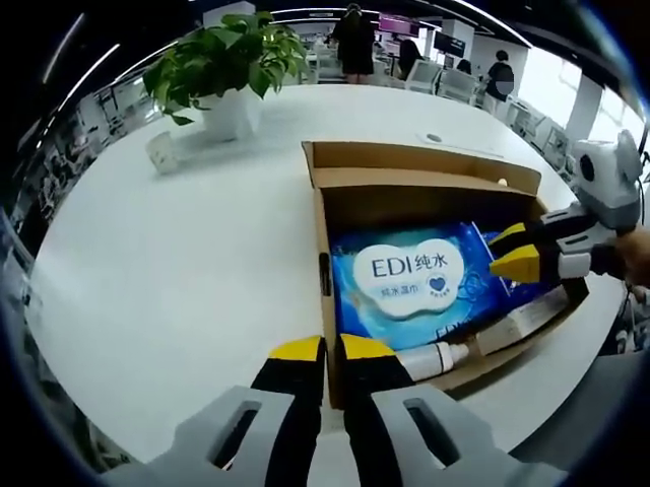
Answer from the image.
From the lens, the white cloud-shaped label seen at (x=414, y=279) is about 18.2 centimetres away.
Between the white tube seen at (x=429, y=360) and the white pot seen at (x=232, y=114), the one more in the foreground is the white tube.
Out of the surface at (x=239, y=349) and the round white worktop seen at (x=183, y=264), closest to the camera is the surface at (x=239, y=349).
